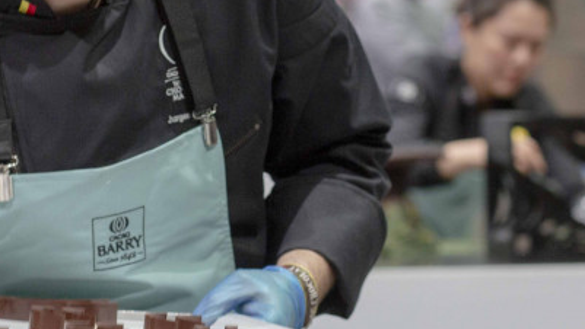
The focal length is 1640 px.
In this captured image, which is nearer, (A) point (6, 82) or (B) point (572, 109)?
(A) point (6, 82)

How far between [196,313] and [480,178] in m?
2.23

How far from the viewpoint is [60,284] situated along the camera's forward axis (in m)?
1.62

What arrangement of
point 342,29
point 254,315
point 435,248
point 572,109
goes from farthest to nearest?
point 572,109 > point 435,248 > point 342,29 > point 254,315

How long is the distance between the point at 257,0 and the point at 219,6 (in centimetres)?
4

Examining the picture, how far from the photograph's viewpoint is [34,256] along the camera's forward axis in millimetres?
1597

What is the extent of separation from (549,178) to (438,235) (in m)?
0.48

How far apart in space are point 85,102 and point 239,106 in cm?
19

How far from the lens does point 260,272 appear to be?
1594 millimetres

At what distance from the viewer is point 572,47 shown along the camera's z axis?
5009 millimetres

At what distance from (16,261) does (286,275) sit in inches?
10.4

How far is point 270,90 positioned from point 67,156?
0.26 m

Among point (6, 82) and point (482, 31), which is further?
point (482, 31)

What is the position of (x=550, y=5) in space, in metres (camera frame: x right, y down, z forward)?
(0.65, -0.40, 4.13)

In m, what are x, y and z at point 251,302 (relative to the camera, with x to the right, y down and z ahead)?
(-0.04, 0.13, 1.55)

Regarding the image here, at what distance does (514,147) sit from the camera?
3359 mm

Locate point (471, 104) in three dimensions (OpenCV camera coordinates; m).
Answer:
(0.46, -0.16, 4.20)

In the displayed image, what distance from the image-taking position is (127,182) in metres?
1.62

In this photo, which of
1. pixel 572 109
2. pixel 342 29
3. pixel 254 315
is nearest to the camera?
pixel 254 315

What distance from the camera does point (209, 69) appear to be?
1.73m

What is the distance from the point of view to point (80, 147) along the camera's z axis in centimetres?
163

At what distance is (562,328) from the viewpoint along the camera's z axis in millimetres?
3295

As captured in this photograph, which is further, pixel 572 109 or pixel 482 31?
pixel 572 109
